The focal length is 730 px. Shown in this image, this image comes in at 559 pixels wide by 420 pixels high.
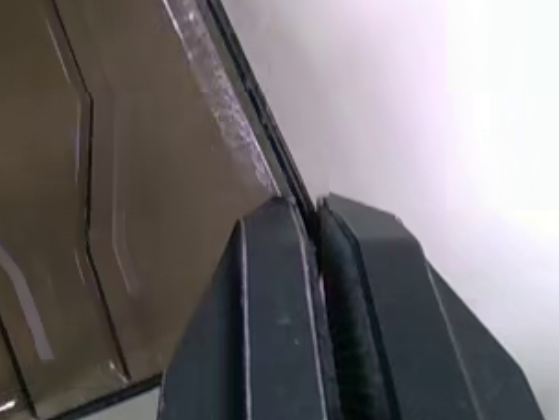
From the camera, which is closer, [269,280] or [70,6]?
[269,280]

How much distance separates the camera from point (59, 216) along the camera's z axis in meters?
0.110

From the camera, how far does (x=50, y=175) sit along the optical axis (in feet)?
0.366

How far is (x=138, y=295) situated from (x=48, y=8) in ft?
0.162

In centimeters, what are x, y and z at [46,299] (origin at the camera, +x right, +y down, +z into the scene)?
(-3.5, 1.4, 10.7)

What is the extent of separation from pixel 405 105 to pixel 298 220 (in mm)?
66

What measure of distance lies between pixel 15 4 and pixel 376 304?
8.1 cm

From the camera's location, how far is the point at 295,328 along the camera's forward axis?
6.8 centimetres

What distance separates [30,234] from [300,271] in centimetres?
5.3

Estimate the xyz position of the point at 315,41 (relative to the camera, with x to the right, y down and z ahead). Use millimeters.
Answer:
(7, -33, 141)

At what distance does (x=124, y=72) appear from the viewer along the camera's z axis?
0.372ft

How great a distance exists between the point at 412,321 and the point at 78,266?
0.058 meters

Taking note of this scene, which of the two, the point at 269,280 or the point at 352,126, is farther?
the point at 352,126

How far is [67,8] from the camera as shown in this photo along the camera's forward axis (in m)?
0.115

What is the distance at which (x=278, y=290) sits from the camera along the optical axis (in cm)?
7.3

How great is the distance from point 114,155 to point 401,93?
0.062m

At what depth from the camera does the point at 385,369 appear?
0.215ft

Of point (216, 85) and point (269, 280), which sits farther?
point (216, 85)

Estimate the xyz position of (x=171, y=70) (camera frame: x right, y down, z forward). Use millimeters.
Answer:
(-17, -22, 114)

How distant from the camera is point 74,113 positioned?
0.370 feet

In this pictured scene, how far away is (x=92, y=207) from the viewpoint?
0.110 meters
